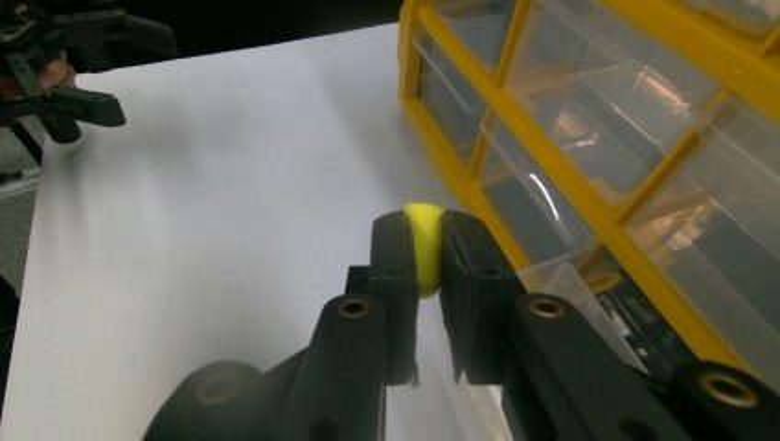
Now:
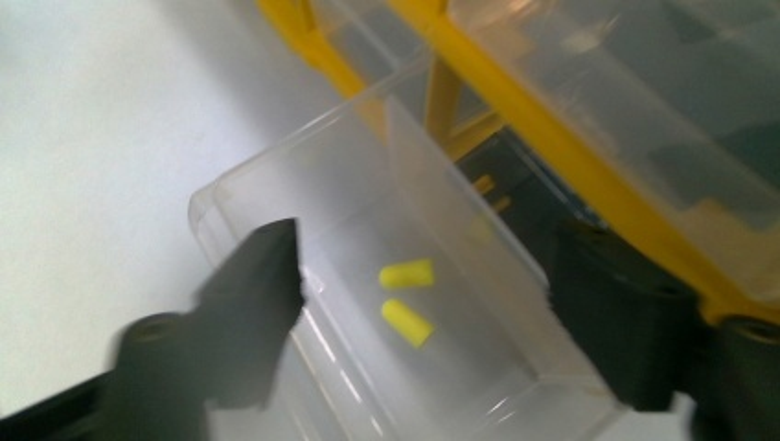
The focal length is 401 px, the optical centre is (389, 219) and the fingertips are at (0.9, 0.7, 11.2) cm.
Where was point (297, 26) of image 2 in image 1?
[460, 174]
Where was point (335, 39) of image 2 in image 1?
[490, 193]
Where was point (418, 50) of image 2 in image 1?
[588, 239]
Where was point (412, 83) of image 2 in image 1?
[579, 256]
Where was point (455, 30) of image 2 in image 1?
[626, 237]
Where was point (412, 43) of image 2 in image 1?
[585, 233]
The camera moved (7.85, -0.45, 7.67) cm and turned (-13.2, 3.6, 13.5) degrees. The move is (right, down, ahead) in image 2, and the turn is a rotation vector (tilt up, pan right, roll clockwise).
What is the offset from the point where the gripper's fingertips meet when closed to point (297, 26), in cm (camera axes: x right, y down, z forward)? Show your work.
Same point in image 1: (460, 174)
Lens distortion: small
Without the rotation = (460, 174) rotated by (13.2, -3.6, -13.5) degrees = (414, 64)
Parallax in x = 414 − 297 = 117 px
Pixels from centre = 414 − 389 = 25 px
Depth = (focal length × move right − pixels from centre × move ahead) ÷ parallax = (401 × 7.85 − 25 × 7.67) ÷ 117 = (3147.85 − 191.75) ÷ 117 = 2956.1 ÷ 117 = 25.3 cm
Right of the camera ≈ -5.9 cm
Down from the camera ≈ -12.3 cm
Offset = (right, down, depth) − fingertips = (-5.9, -12.3, 25.3) − (0.9, 0.7, 11.2) = (-6.8, -13.0, 14.1) cm
Between the fingers? no
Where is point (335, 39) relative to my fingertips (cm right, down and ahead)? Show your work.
Same point in image 1: (490, 193)
Lens distortion: small
Without the rotation = (490, 193) rotated by (13.2, -3.6, -13.5) degrees = (448, 78)
Parallax in x = 448 − 335 = 113 px
Pixels from centre = 448 − 389 = 59 px
Depth = (focal length × move right − pixels from centre × move ahead) ÷ parallax = (401 × 7.85 − 59 × 7.67) ÷ 113 = (3147.85 − 452.53) ÷ 113 = 2695.32 ÷ 113 = 23.9 cm
Right of the camera = (x − centre x) × depth ÷ focal length = (335 − 389) × 23.9 ÷ 401 = -3.2 cm
Down from the camera = (y − centre y) × depth ÷ focal length = (39 − 219) × 23.9 ÷ 401 = -10.7 cm
Offset = (right, down, depth) − fingertips = (-3.2, -10.7, 23.9) − (0.9, 0.7, 11.2) = (-4.1, -11.4, 12.7) cm
Between the fingers? no
